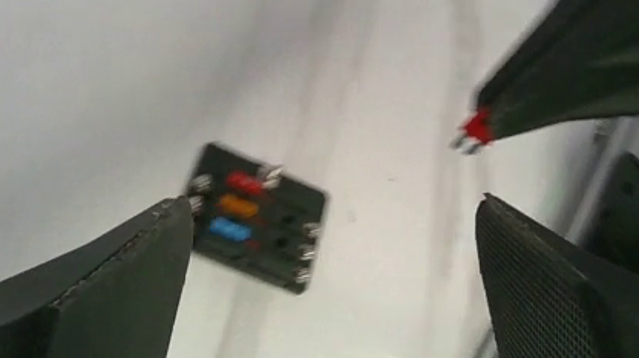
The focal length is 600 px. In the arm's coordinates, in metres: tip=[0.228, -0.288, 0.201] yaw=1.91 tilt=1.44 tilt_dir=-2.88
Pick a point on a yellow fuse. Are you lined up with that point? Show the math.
Yellow fuse: pixel (238, 207)
Going straight down, the gripper lands at: (141, 349)
Gap right in the image: about 0.036 m
Gap up in the image: about 0.075 m
Image right, in the arm's axes = (cos(yaw), sin(yaw)) = (cos(1.91), sin(1.91)) = (-0.333, 0.943)
Image up, in the arm's axes = (-sin(yaw), cos(yaw)) = (-0.943, -0.333)
Move = gap right * image right + gap up * image up = 0.036 * (-0.333, 0.943) + 0.075 * (-0.943, -0.333) = (-0.083, 0.009) m
Goal = tip + move = (0.228, -0.288) + (-0.083, 0.009) = (0.145, -0.279) m
Distance to move = sqrt((-0.083)^2 + 0.009^2) = 0.083 m
Lined up (within 0.02 m)? 0.083 >= 0.02, so no
